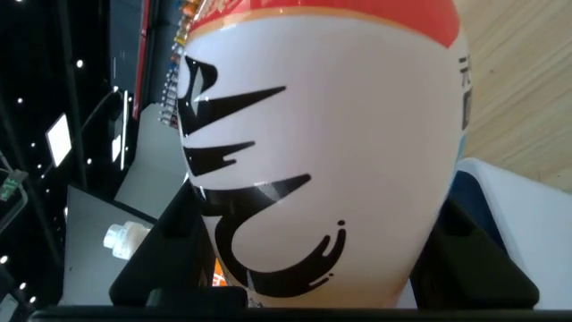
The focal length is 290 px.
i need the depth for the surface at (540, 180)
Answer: That's 16.3 centimetres.
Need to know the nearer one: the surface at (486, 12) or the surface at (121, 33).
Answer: That's the surface at (486, 12).
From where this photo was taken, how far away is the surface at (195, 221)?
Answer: Around 8.7 centimetres.
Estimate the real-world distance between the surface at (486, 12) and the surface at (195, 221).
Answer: Approximately 27.9 centimetres.
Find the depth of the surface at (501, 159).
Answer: I'd say 18.8 centimetres.
